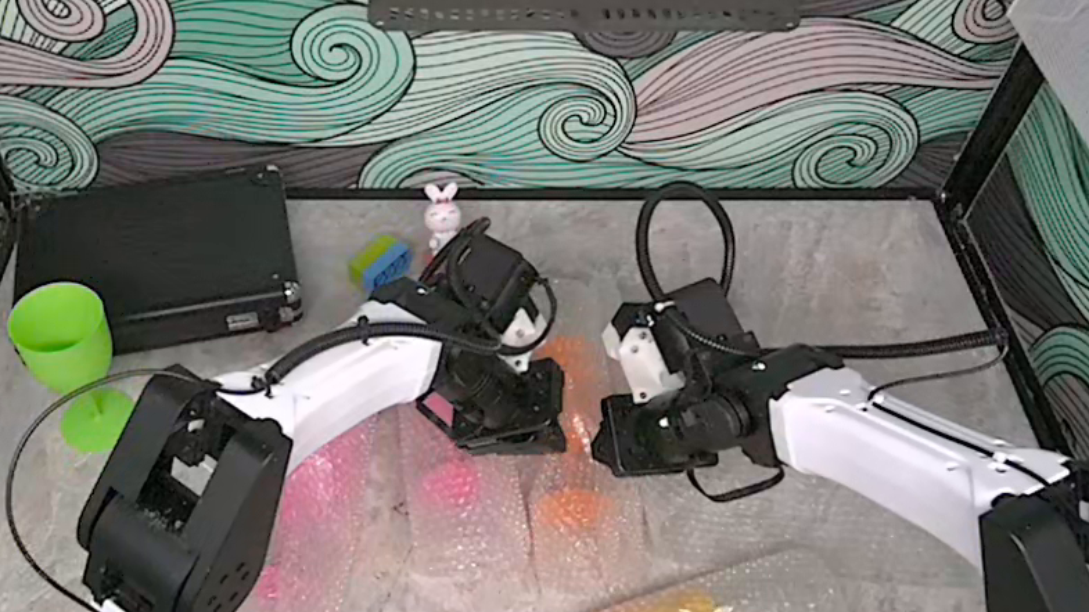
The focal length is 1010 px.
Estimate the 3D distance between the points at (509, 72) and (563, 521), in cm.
51.8
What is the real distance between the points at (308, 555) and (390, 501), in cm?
13.0
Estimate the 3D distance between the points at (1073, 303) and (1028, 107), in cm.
23.3
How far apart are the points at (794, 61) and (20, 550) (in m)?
0.953
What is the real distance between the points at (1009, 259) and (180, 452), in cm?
102.1
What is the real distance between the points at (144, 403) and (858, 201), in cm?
99.0
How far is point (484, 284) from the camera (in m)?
0.791
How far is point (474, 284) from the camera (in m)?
0.793
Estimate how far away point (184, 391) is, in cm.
56.0
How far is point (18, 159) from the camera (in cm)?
123.5
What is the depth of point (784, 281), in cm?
115.4
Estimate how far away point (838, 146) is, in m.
1.232
